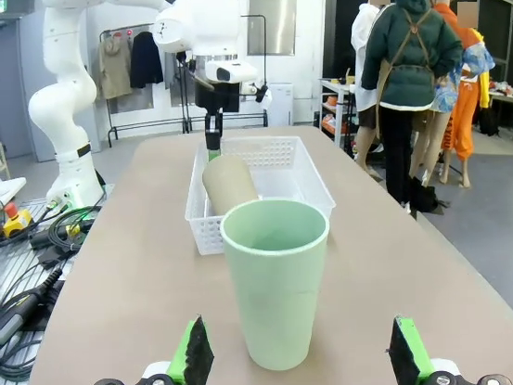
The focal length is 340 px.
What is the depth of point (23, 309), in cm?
47.3
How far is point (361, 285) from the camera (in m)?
0.44
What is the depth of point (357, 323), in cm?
38.1
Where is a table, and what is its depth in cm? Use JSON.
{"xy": [140, 272], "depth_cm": 44.6}
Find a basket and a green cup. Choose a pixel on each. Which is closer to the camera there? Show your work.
Basket: at (311, 183), depth ~ 58.7 cm
Green cup: at (276, 281), depth ~ 24.6 cm
Comparison: 24.6 < 58.7
Answer: green cup
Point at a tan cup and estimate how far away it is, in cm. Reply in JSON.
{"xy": [226, 181], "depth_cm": 50.8}
